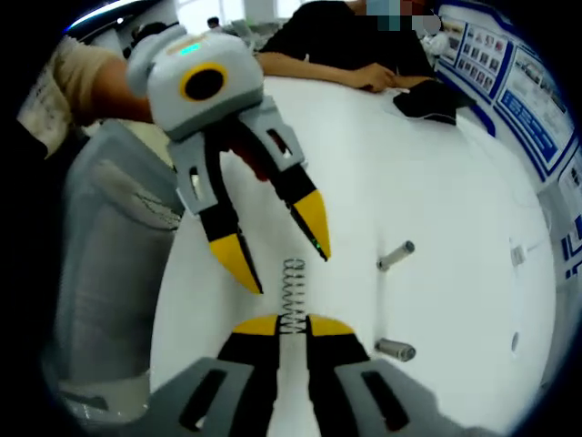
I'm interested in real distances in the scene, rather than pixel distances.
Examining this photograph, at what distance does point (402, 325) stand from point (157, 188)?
1.084ft

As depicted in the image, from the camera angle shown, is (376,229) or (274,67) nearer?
(376,229)

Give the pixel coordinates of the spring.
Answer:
[293,291]

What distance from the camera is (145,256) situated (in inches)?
8.23

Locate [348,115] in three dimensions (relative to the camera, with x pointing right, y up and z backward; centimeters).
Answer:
(10.5, 21.2, -31.6)

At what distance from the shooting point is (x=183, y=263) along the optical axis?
7.56 inches

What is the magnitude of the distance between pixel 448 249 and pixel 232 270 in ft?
0.853

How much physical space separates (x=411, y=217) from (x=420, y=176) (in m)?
0.089

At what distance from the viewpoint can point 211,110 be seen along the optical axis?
0.331 ft

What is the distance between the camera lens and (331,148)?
26.9cm

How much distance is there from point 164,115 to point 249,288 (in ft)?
0.409

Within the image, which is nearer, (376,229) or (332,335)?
(332,335)

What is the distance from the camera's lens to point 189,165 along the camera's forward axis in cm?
11.6

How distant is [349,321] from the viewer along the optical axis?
0.544 ft

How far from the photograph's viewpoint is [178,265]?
19.1 cm

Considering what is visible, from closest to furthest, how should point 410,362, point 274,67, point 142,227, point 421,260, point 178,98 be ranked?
1. point 178,98
2. point 410,362
3. point 421,260
4. point 142,227
5. point 274,67

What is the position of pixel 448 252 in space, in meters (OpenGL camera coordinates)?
(0.207, -0.037, -0.193)

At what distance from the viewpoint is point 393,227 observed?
8.30 inches
